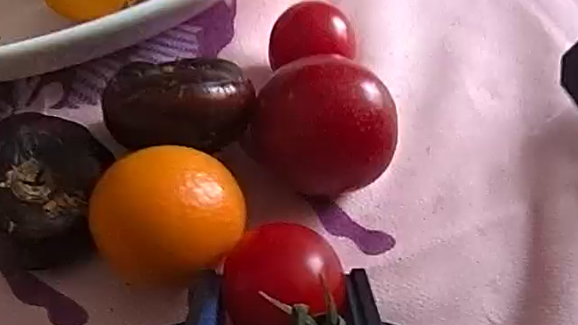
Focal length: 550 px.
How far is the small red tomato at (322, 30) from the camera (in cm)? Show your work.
Actual span ≈ 2.6 cm
Edge pixels: (270, 38), (351, 26)
Span in the image = sqrt((351 - 270)^2 + (38 - 26)^2) = 82 px
Distance = focal length * actual span / span in the image = 550 * 2.6 / 82 = 17.4 cm
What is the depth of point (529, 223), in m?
0.150
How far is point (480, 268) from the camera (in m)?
0.143
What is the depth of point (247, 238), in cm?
11.7
